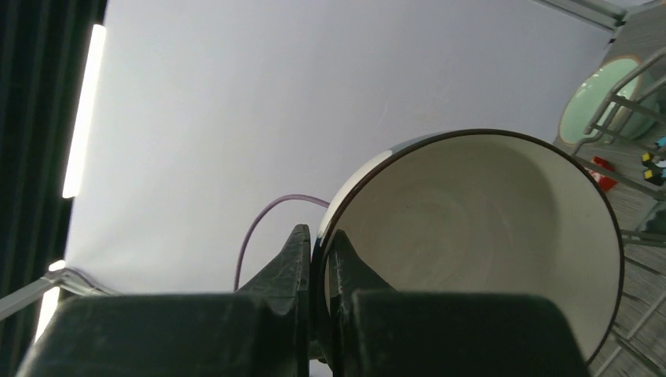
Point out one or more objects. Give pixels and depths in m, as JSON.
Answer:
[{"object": "wall", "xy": [236, 118], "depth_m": 0.738}, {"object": "white-teal bowl", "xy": [471, 251], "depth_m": 0.157}]

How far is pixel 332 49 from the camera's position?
678 millimetres

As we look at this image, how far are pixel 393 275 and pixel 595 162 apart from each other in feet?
1.491

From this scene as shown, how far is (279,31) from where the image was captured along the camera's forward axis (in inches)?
26.79

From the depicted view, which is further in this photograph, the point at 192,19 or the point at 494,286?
the point at 192,19

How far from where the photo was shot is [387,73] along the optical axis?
2.229 feet

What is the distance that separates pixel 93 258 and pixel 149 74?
50.8 centimetres

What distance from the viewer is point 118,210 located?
2.738 feet

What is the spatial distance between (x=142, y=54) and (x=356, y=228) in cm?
78.9

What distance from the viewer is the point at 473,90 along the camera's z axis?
671 millimetres

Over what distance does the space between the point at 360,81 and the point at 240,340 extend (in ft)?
2.307

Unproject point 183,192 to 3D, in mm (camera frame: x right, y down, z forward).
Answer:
(-343, -2, 799)

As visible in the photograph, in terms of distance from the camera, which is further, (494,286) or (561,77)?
(561,77)

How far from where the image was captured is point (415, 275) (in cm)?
15.6

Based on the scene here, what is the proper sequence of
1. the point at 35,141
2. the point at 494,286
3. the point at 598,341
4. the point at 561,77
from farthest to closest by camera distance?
the point at 35,141
the point at 561,77
the point at 494,286
the point at 598,341

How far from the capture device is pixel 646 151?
0.399 metres

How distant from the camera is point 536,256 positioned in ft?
0.473

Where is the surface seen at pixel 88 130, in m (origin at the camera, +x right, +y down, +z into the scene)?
(-0.566, -0.146, 0.791)
